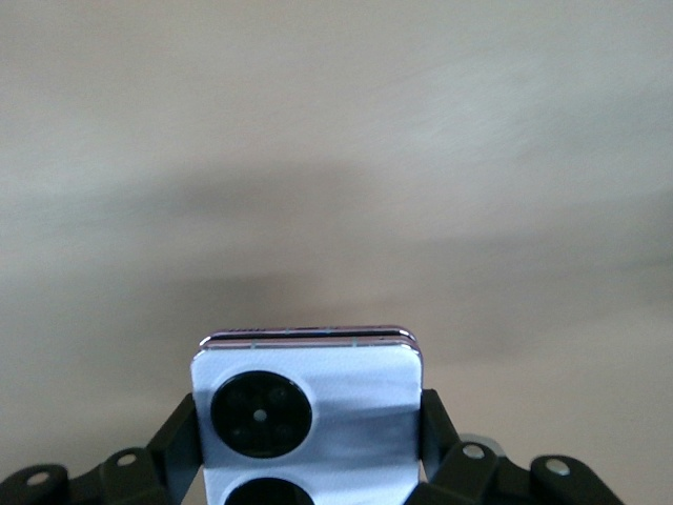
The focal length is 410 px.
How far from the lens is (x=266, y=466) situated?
0.128 metres

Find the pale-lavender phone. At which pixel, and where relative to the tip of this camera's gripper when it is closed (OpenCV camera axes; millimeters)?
(305, 405), offset (1, -15, -43)

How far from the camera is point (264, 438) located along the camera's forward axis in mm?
123

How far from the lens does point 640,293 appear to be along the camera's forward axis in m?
0.267

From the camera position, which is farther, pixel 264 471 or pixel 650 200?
pixel 650 200

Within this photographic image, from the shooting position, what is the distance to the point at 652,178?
25.0cm

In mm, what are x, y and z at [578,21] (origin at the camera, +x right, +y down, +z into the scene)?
(138, -134, 231)

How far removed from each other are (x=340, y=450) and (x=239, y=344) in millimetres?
46

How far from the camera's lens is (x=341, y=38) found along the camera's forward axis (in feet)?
0.774

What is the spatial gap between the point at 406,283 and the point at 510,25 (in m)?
0.165

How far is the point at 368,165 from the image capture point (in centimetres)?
25.2

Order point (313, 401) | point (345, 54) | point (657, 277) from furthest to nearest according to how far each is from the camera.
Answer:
point (657, 277) > point (345, 54) > point (313, 401)

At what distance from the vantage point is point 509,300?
26.9cm

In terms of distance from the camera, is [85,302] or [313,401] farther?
[85,302]

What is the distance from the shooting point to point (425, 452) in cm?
13.1

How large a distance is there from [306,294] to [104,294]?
0.448 feet

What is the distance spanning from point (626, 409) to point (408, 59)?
0.925ft

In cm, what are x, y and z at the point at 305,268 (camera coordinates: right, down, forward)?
(-2.2, 1.0, 26.7)
